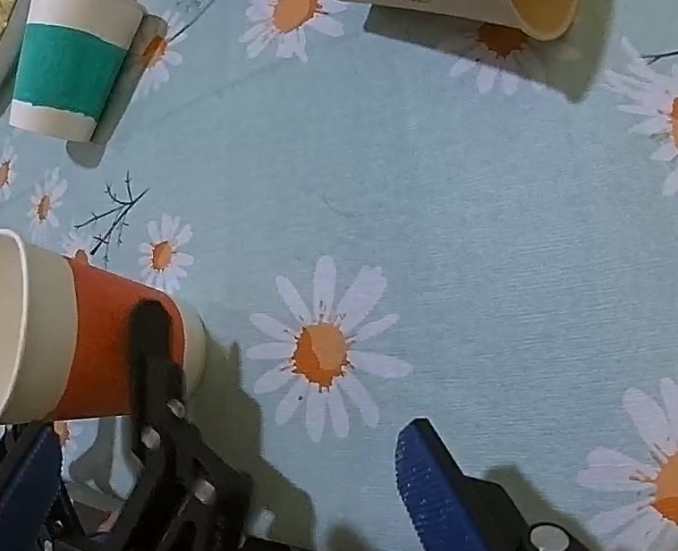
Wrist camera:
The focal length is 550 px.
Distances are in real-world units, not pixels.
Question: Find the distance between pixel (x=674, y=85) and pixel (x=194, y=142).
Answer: 0.212 metres

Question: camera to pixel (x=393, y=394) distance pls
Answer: 0.179 metres

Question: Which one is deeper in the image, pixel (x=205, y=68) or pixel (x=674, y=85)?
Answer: pixel (x=205, y=68)

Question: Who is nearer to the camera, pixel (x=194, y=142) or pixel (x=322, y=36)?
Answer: pixel (x=322, y=36)

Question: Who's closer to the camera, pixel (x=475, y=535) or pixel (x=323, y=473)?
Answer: pixel (x=475, y=535)

